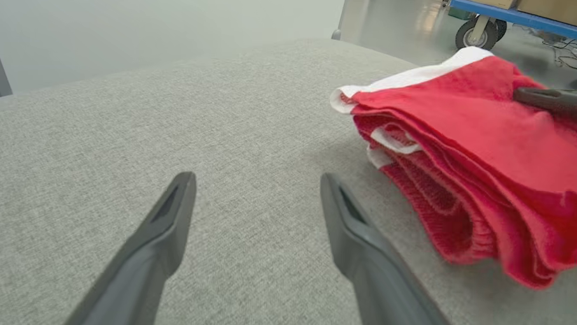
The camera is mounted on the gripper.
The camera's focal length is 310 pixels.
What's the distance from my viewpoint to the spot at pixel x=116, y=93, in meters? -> Looks like 0.269 meters.
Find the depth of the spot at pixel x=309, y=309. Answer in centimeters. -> I'd estimate 14.0 centimeters.
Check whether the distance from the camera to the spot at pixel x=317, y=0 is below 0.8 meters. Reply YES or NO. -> NO.
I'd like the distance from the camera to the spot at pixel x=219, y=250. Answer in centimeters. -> The spot at pixel x=219, y=250 sits about 15.2 centimeters away.
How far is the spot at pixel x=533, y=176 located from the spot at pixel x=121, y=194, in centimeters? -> Roughly 21.7 centimeters in a straight line.
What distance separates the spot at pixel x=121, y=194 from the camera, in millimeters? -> 166 millimeters or so.
